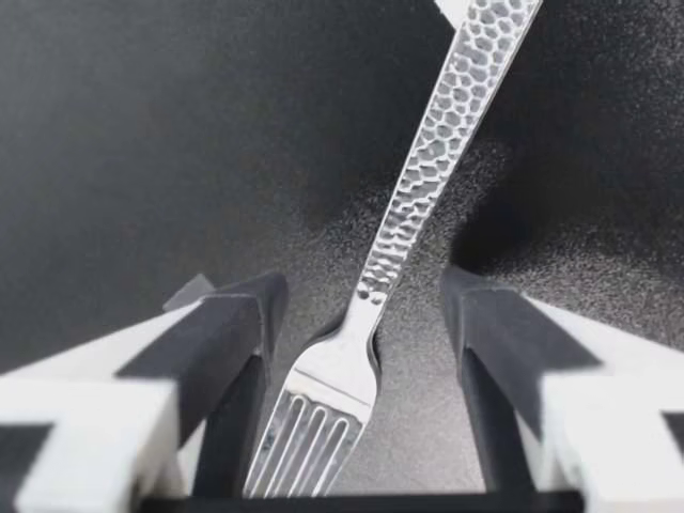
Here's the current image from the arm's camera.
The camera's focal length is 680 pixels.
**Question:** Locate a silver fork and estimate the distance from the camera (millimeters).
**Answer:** 417,204, 159 millimeters

